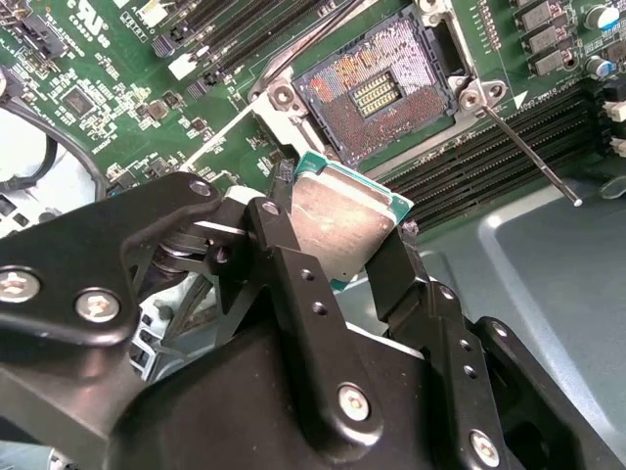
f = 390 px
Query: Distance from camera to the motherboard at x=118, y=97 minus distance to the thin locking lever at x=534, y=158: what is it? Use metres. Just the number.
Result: 0.039
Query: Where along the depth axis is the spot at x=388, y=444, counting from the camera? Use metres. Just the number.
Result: 0.065
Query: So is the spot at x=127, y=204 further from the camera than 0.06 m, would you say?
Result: Yes
